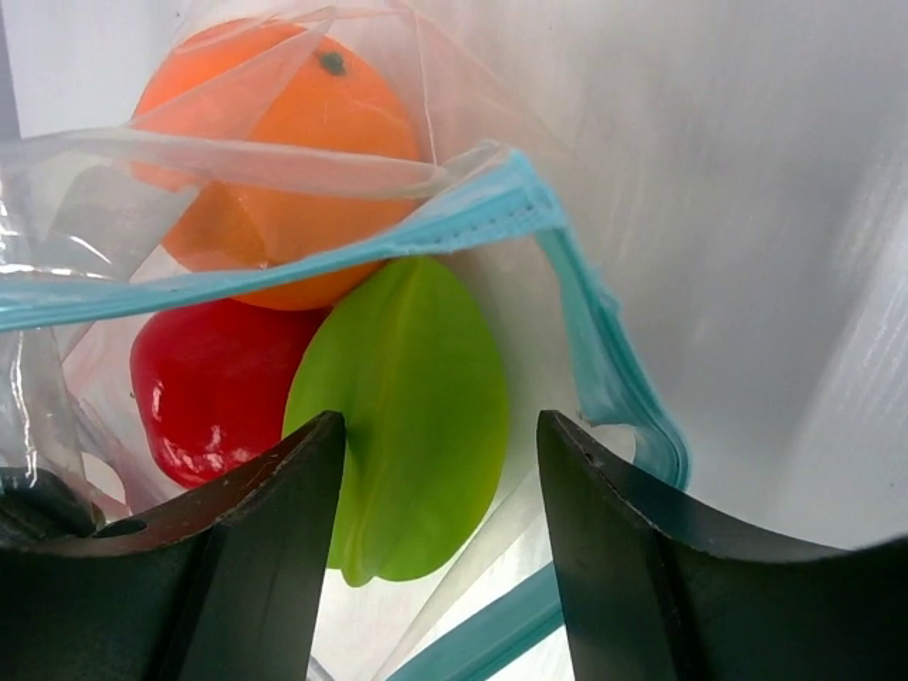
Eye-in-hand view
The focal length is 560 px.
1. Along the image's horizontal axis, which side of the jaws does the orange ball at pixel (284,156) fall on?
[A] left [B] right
[A] left
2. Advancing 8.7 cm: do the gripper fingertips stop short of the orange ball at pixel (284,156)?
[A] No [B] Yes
[A] No
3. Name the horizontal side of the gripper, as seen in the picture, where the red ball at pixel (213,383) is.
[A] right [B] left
[B] left
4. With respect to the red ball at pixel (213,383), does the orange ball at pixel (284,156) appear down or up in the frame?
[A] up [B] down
[A] up
